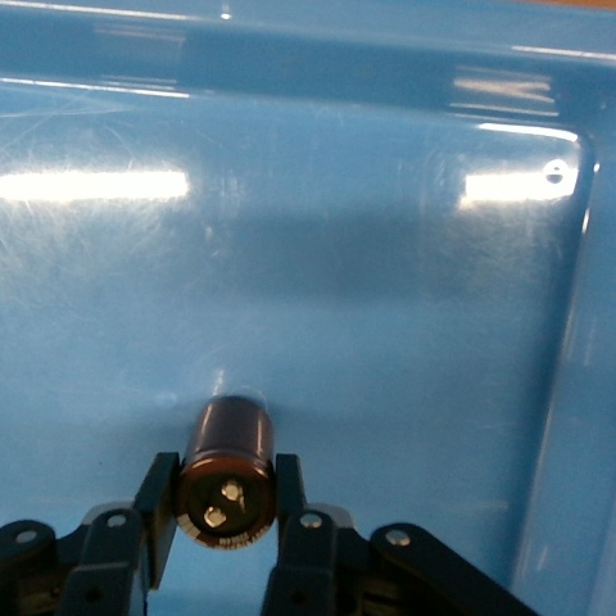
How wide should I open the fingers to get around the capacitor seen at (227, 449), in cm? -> 2.6
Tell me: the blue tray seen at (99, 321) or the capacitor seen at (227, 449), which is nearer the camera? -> capacitor
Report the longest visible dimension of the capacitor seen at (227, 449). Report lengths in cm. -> 5.3
